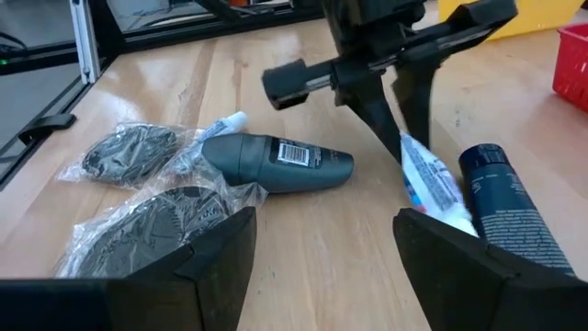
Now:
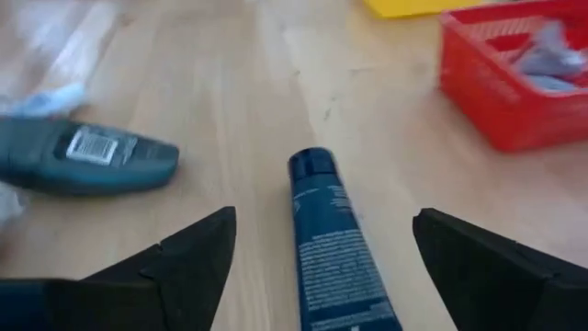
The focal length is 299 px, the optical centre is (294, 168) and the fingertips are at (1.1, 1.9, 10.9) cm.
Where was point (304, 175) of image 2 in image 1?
[478, 165]
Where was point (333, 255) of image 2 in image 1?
[516, 227]
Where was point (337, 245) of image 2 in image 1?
[519, 219]
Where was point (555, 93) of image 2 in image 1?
out of view
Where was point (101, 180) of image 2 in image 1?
[302, 179]
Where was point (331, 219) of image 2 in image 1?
[510, 199]
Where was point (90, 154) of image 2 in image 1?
[293, 159]
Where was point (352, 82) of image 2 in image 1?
[470, 97]
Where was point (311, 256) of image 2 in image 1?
[496, 225]
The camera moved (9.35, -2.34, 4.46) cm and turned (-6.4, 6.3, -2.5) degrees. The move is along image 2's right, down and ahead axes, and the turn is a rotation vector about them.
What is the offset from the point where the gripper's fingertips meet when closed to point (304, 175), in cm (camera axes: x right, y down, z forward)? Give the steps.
Match in image 1: (478, 165)
Lens distortion: small
Corrected for the turn = (478, 165) rotated by (6.4, -6.3, 2.5) degrees = (437, 140)
Parallax in x = 437 − 304 = 133 px
Pixels from centre = 437 − 294 = 143 px
Depth = (focal length × move right − pixels from centre × move ahead) / parallax = (299 × 9.35 − 143 × 4.46) / 133 = (2795.65 − 637.78) / 133 = 2157.87 / 133 = 16.2 cm
Right of the camera = (x − centre x) × depth / focal length = (304 − 294) × 16.2 / 299 = 0.5 cm
Down from the camera = (y − centre y) × depth / focal length = (175 − 168) × 16.2 / 299 = 0.4 cm
Offset = (right, down, depth) − fingertips = (0.5, 0.4, 16.2) − (1.1, 1.9, 10.9) = (-0.6, -1.5, 5.3) cm
Between the fingers? no
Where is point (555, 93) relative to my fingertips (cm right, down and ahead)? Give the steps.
Match in image 1: out of view, so can't triangulate
Depth ≈ 15.2 cm
Right of the camera = (x − centre x) × depth / focal length = (555 − 294) × 15.2 / 299 = 13.3 cm
Down from the camera = (y − centre y) × depth / focal length = (93 − 168) × 15.2 / 299 = -3.8 cm
Offset = (right, down, depth) − fingertips = (13.3, -3.8, 15.2) − (1.1, 1.9, 10.9) = (12.2, -5.7, 4.3) cm
Between the fingers? no
